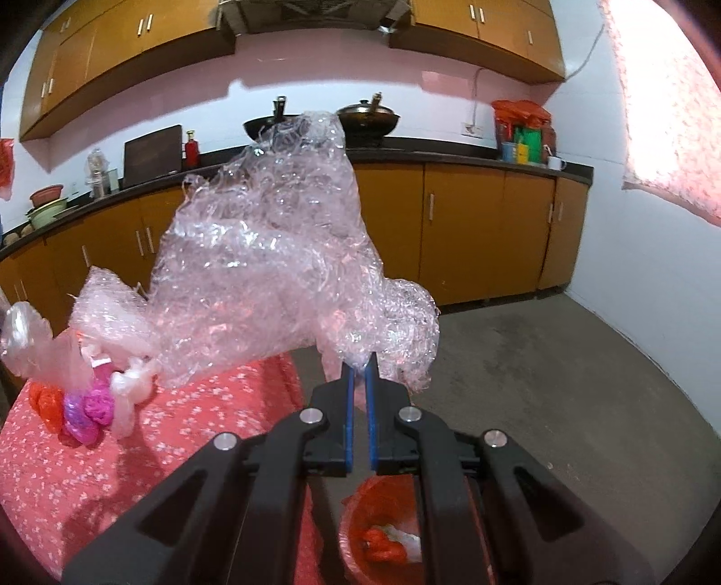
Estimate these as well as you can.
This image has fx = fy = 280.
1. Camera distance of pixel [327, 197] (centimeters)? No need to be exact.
9cm
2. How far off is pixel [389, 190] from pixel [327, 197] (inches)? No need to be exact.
38in
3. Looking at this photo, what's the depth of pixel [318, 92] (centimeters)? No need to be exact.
120cm
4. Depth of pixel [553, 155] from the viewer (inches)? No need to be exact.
51in
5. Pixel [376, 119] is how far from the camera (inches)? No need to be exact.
39in
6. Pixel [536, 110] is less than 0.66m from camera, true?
no
